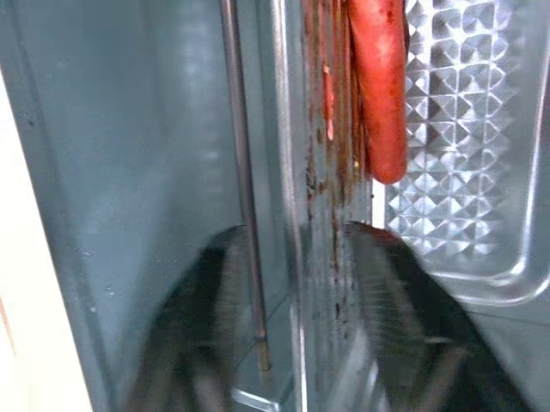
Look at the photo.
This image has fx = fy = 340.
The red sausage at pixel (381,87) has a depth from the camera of 14.5 centimetres.
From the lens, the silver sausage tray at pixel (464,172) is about 22.5 centimetres away.
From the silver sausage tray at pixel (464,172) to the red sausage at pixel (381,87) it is 11.8 centimetres.
